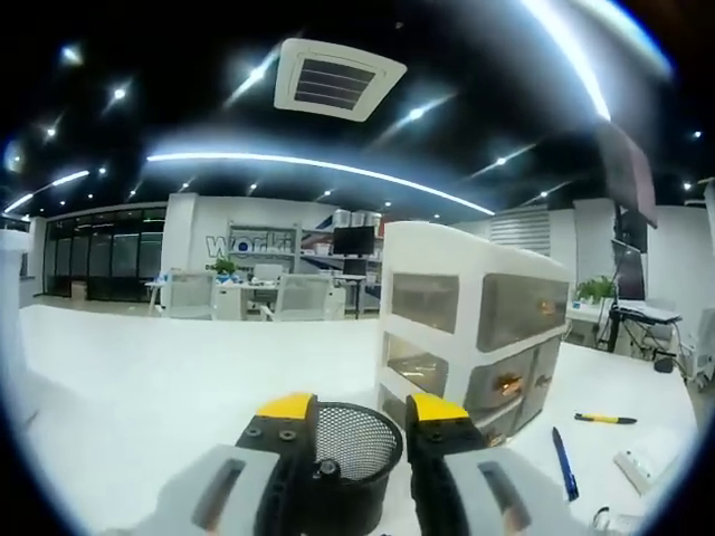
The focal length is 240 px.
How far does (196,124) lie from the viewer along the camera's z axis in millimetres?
1937

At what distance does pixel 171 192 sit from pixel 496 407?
6.03 meters

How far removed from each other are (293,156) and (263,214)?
6.352 ft

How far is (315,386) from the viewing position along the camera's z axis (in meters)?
0.37

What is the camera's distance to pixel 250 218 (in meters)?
4.51

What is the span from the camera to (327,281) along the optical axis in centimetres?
189.3

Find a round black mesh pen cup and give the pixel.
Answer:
[355,450]

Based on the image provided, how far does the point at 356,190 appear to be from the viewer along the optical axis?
463.8 cm

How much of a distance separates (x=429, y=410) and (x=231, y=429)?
26.5cm

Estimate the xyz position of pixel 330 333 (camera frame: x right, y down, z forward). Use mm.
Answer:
(-101, 153, 728)

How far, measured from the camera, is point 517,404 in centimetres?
19.4

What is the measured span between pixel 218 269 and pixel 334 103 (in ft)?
7.40

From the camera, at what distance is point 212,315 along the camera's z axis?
171.4 cm

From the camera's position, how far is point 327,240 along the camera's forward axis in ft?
16.60

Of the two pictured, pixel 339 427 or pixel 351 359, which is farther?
pixel 351 359

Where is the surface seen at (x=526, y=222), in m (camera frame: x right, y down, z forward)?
(3.538, -1.334, 4.049)

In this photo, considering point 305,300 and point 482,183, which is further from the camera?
point 482,183
